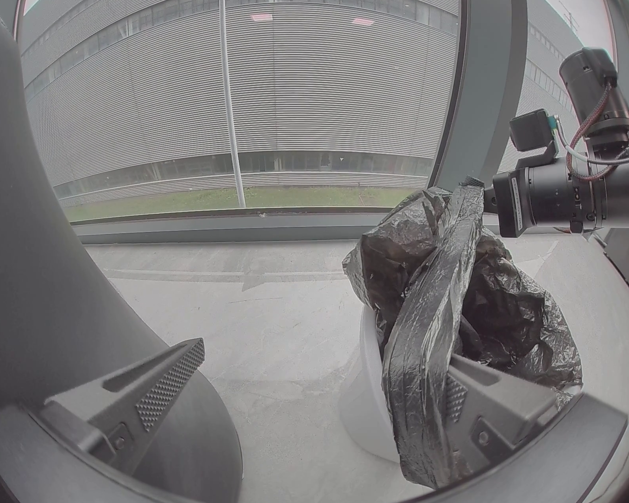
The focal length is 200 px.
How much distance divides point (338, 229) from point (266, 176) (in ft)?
0.796

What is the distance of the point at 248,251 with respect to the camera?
51.9 cm

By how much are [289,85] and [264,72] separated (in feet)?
0.208

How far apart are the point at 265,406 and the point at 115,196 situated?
731 mm

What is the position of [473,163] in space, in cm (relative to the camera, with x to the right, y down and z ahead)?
(39.2, -20.6, 40.4)

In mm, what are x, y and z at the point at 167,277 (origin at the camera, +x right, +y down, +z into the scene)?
(-360, 68, 430)

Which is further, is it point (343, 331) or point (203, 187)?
point (203, 187)

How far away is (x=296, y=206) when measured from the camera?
1.925ft

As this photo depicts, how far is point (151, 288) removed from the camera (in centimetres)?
39.8

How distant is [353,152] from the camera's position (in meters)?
0.503

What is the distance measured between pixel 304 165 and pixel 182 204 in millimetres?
382

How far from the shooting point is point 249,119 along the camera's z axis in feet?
1.367

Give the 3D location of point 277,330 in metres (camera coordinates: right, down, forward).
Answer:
(-0.067, 0.148, 0.368)

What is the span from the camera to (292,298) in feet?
1.390

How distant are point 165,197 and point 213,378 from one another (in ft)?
1.703

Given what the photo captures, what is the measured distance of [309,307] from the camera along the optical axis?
1.343 feet

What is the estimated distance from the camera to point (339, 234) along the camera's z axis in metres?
0.560

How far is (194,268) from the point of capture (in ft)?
1.502

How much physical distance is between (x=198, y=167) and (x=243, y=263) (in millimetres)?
290

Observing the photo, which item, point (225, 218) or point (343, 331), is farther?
point (225, 218)

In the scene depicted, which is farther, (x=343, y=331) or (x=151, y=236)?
(x=151, y=236)
